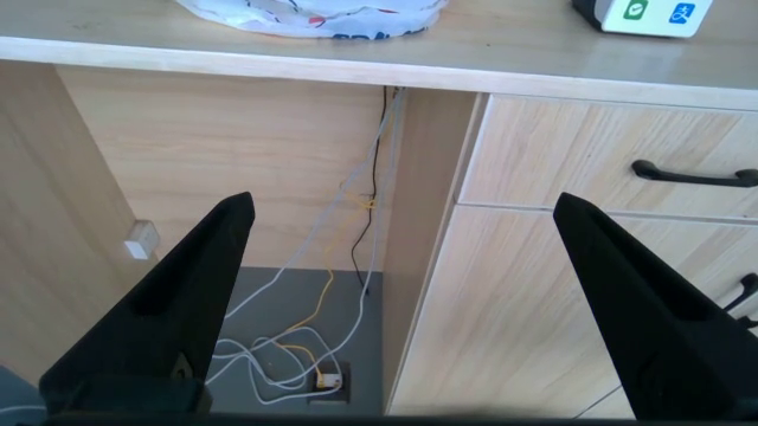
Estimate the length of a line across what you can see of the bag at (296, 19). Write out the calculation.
Physical size ~ 20.1 cm
Edge pixels: (207, 19), (436, 19)
Size in the image = 436 - 207 = 229 px
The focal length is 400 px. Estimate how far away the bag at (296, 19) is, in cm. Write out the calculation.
Depth = focal length * physical size / size in the image = 400 * 20.1 / 229 = 35.1 cm
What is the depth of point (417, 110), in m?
0.671
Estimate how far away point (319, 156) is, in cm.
97.7
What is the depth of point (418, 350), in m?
0.675
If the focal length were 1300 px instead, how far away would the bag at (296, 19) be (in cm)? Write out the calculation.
Depth = focal length * physical size / size in the image = 1300 * 20.1 / 229 = 114.1 cm
